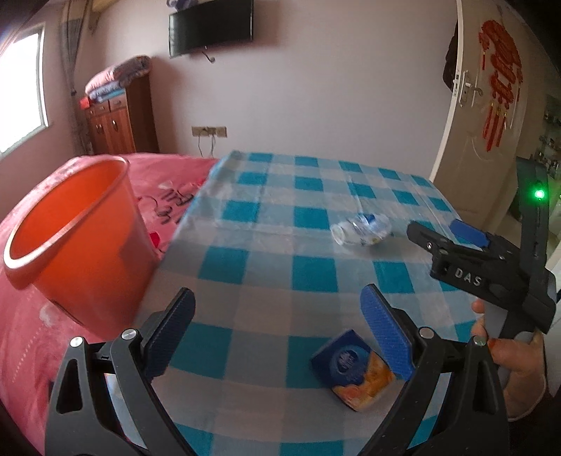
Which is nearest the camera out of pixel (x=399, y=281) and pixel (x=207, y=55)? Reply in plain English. Pixel (x=399, y=281) is nearer the lens.
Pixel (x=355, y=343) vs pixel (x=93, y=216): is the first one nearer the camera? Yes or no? No
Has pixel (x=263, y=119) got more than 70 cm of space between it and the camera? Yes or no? Yes
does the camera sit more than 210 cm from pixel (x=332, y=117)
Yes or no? No
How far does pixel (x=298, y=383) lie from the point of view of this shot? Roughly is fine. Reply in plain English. Somewhere near 16 cm.
